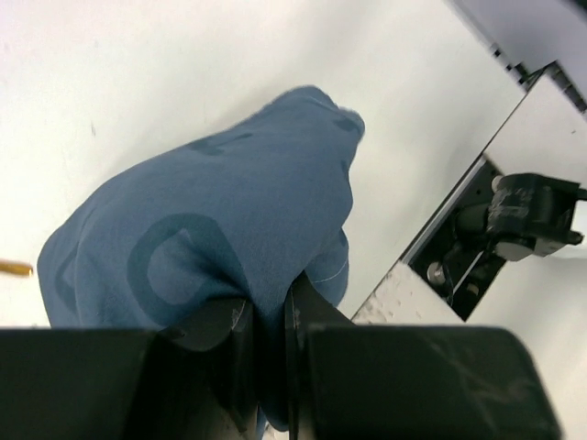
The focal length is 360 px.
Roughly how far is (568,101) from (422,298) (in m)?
0.40

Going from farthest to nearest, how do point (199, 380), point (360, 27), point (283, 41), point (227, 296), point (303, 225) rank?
point (360, 27), point (283, 41), point (303, 225), point (227, 296), point (199, 380)

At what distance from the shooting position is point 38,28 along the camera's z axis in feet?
1.23

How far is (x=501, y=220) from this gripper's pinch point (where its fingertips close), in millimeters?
316

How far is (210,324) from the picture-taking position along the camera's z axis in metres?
0.08

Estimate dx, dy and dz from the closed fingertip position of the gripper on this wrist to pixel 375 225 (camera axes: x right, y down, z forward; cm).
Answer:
(11.4, -1.7, 30.5)

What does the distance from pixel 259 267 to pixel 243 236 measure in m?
0.01

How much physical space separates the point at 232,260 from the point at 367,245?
357mm

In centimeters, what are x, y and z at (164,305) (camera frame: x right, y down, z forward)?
(-3.9, 2.5, 11.2)

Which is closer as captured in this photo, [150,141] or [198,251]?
[198,251]

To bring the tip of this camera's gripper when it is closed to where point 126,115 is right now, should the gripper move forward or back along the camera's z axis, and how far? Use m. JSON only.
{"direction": "forward", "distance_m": 0.239}

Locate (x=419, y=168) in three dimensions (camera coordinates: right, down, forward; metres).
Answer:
(0.174, -0.077, 0.478)

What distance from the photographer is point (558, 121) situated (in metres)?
0.55

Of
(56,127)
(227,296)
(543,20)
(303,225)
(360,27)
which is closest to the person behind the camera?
(227,296)

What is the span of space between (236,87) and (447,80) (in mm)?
300

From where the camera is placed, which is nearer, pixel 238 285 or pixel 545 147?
pixel 238 285

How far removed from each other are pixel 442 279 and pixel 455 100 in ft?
0.83

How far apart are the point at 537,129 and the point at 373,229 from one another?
317mm

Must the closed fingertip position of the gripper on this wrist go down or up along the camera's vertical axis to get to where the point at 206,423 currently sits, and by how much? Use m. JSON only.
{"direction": "down", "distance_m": 0.017}

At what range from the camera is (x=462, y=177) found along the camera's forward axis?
1.625 feet

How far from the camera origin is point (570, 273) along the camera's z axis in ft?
1.73

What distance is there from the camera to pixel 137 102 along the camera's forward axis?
393 millimetres

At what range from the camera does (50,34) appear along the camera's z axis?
377mm

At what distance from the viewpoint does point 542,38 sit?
53.4cm

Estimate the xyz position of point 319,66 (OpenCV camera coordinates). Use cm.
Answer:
(3.8, -20.2, 45.3)

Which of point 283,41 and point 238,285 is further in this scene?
point 283,41

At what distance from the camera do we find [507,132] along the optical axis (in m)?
0.52
